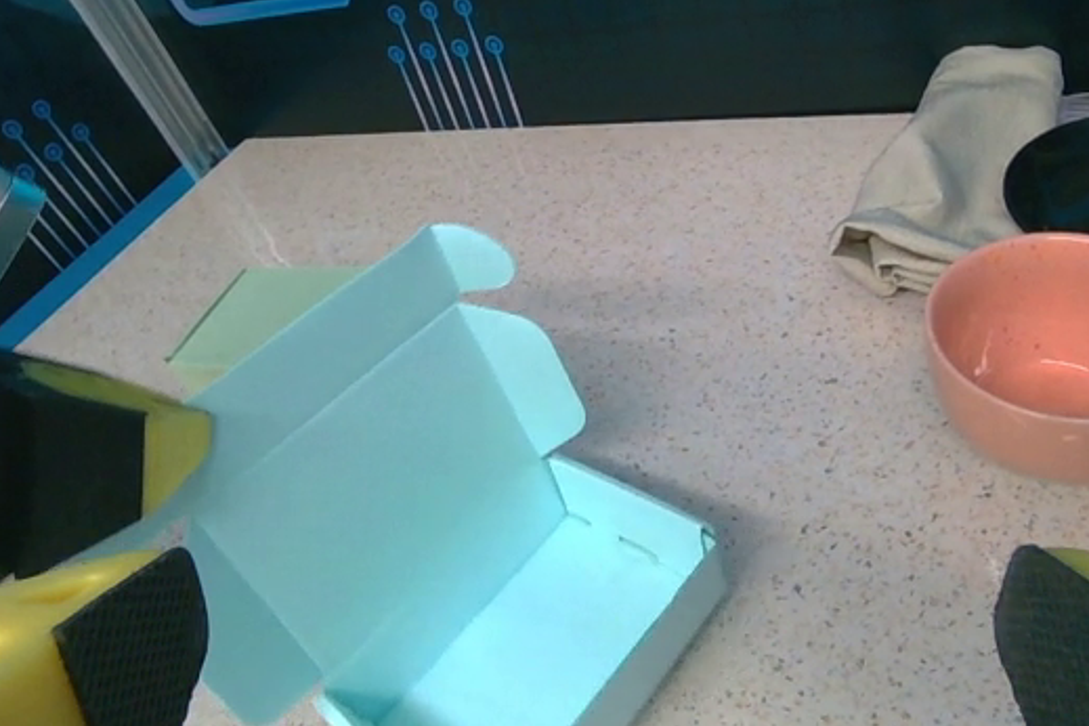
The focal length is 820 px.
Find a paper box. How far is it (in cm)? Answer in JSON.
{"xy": [489, 603], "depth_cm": 41.0}
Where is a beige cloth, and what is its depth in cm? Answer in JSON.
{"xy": [932, 194], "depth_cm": 49.9}
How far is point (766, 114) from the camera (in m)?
0.69
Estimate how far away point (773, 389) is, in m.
0.47
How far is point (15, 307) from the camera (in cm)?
80.4
